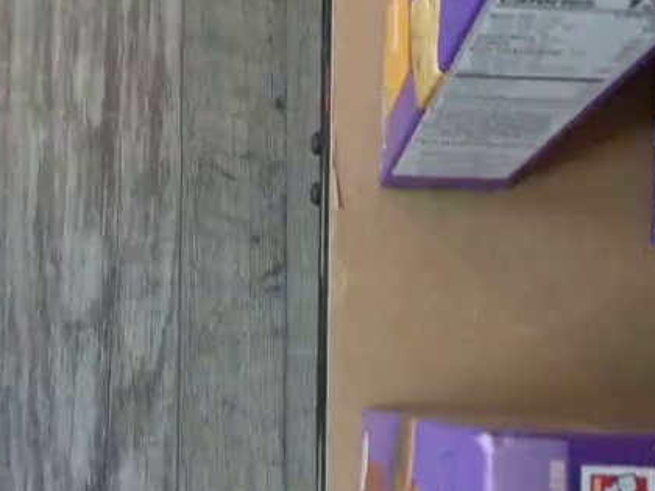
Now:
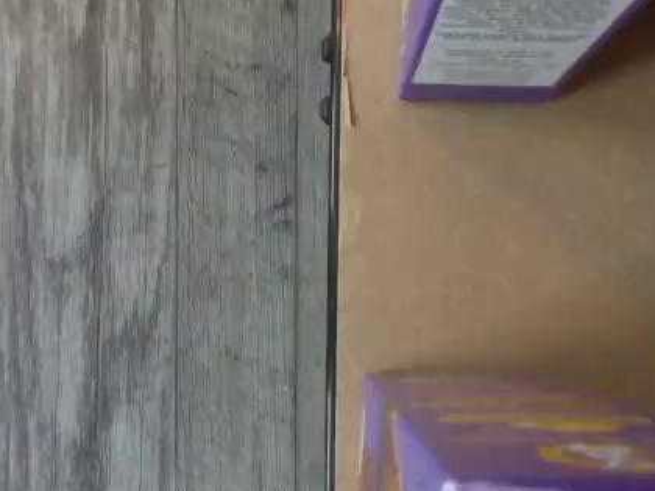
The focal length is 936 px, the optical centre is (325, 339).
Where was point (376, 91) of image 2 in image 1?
[360, 179]
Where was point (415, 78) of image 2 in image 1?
[394, 171]
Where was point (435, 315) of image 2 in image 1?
[411, 367]
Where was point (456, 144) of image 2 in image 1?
[426, 224]
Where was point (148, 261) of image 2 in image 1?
[154, 322]
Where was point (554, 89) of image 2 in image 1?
[508, 181]
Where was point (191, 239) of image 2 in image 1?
[192, 303]
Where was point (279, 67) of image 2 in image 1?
[271, 155]
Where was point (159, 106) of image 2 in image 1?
[166, 188]
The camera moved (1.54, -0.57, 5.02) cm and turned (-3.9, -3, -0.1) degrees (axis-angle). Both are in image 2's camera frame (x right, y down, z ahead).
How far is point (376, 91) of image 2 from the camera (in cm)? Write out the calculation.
Match in image 1: (360, 179)
Lens distortion: small
With the camera's turn undone = (360, 179) rotated by (3.9, 3, 0.1) degrees = (410, 112)
Shift in x = 410 − 376 = 34 px
Pixels from centre = 410 − 325 = 85 px
Depth = (focal length × move right − pixels from centre × move ahead) ÷ shift = (936 × 1.54 − 85 × 5.02) ÷ 34 = (1441.44 − 426.7) ÷ 34 = 1014.74 ÷ 34 = 29.8 cm
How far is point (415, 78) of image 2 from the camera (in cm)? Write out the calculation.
Match in image 1: (394, 171)
Lens distortion: small
With the camera's turn undone = (394, 171) rotated by (3.9, 3, 0.1) degrees = (445, 103)
Shift in x = 445 − 415 = 30 px
Pixels from centre = 445 − 325 = 120 px
Depth = (focal length × move right − pixels from centre × move ahead) ÷ shift = (936 × 1.54 − 120 × 5.02) ÷ 30 = (1441.44 − 602.4) ÷ 30 = 839.04 ÷ 30 = 28.0 cm
